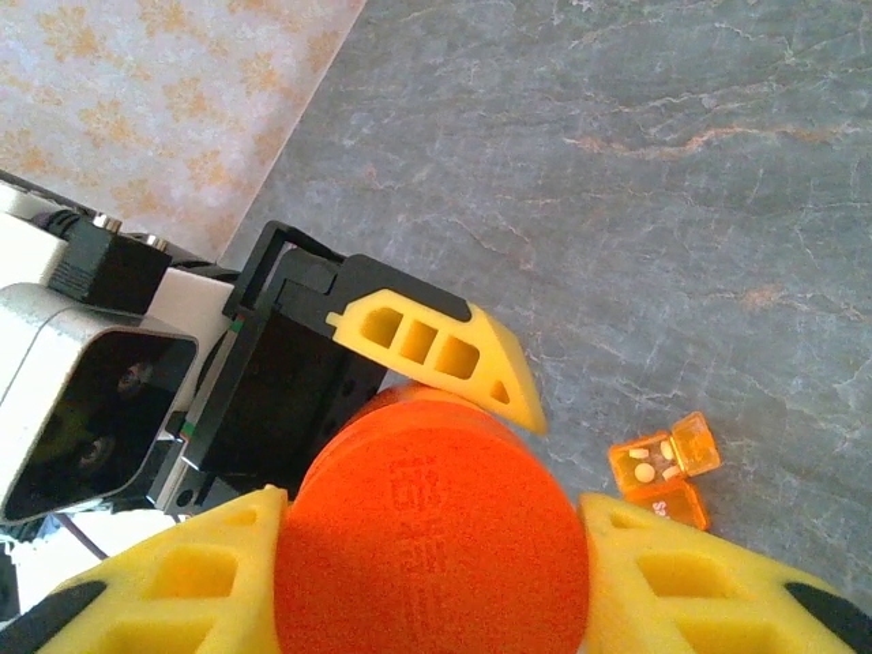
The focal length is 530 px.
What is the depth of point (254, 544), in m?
0.072
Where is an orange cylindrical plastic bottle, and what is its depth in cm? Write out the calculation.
Position in the image: (431, 538)
Opposite edges: (286, 520), (578, 520)
Span in the image = 578 - 286 = 292 px
Physical span ~ 4.3 cm
Depth = focal length * physical span / span in the image = 530 * 4.3 / 292 = 7.8 cm
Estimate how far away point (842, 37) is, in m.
0.309
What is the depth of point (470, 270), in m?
0.441
